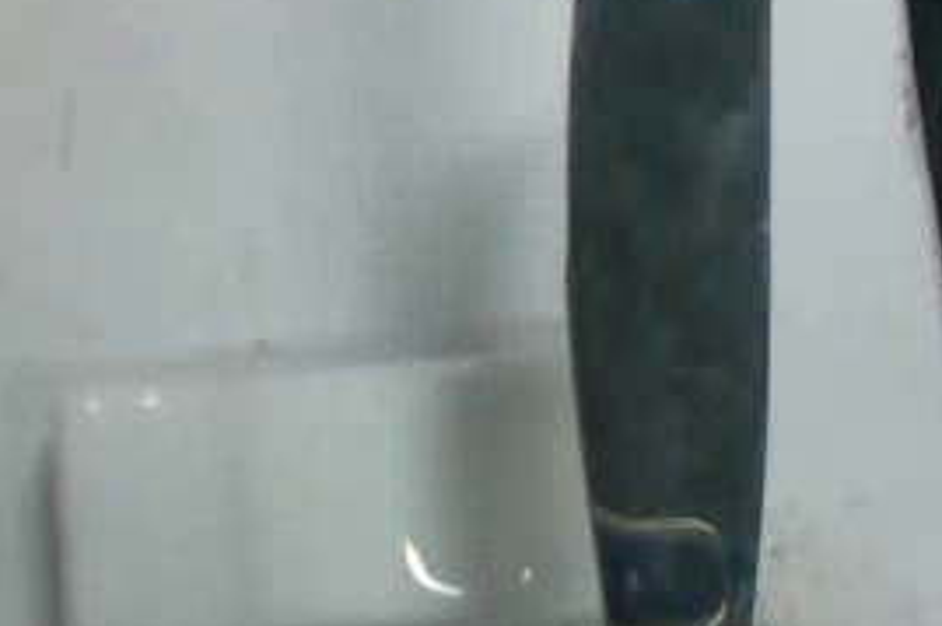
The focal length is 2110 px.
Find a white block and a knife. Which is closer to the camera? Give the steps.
White block: pixel (295, 554), depth ≈ 23.1 cm
Knife: pixel (670, 260), depth ≈ 17.9 cm
Compare the depths: 17.9 < 23.1
Closer: knife
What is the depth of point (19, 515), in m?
0.25
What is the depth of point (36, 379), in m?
0.25
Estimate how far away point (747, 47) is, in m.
0.18
